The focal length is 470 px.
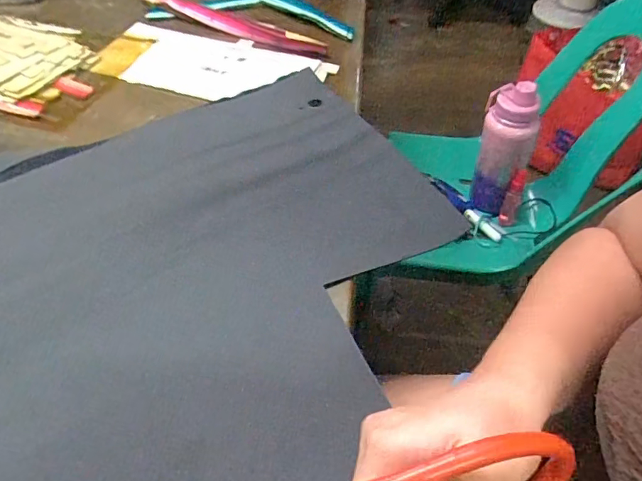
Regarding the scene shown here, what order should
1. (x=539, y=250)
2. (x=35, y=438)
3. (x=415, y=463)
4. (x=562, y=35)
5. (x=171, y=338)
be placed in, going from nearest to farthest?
1. (x=415, y=463)
2. (x=35, y=438)
3. (x=171, y=338)
4. (x=539, y=250)
5. (x=562, y=35)

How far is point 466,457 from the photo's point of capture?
0.170 meters

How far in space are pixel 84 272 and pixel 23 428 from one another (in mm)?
138

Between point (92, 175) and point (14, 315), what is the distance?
0.160m

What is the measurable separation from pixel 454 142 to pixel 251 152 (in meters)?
0.631

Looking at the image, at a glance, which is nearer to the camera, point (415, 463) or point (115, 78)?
point (415, 463)

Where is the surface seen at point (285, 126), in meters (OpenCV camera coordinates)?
(-0.042, -0.136, 0.560)

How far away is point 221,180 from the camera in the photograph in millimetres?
497

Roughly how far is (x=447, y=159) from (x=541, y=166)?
1.985ft

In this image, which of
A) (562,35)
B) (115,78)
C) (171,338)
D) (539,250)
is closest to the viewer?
(171,338)

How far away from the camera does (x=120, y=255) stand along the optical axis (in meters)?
0.432

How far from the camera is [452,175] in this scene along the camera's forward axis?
41.56 inches

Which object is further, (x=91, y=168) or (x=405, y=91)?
(x=405, y=91)

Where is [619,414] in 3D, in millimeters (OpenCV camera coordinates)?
(149, 87, 235)

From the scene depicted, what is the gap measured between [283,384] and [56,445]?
163 mm

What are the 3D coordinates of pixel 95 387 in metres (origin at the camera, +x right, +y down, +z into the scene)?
(-0.173, 0.113, 0.360)

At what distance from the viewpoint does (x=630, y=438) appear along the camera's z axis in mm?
226

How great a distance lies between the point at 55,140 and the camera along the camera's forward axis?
0.599 meters

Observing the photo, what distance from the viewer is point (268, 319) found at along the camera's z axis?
0.397m

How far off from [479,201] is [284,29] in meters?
0.464

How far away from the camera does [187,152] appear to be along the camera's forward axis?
20.56 inches

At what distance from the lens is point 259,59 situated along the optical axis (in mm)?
692

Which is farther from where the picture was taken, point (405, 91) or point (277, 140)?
point (405, 91)
